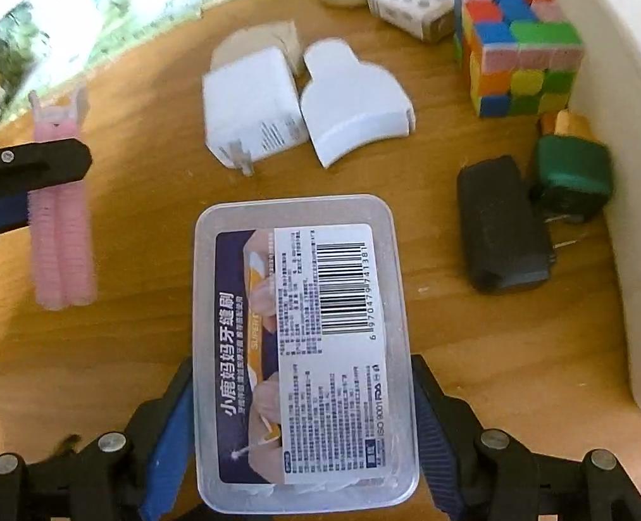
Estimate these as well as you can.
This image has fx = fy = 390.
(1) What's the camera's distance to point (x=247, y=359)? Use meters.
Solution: 0.100 m
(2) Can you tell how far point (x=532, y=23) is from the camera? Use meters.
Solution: 0.139 m
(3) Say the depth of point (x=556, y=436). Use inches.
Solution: 5.4 in
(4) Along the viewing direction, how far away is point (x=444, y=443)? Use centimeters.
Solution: 7.6 cm
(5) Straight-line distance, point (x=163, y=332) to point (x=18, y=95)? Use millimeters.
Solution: 437 mm
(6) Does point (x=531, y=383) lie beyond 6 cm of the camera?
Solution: yes
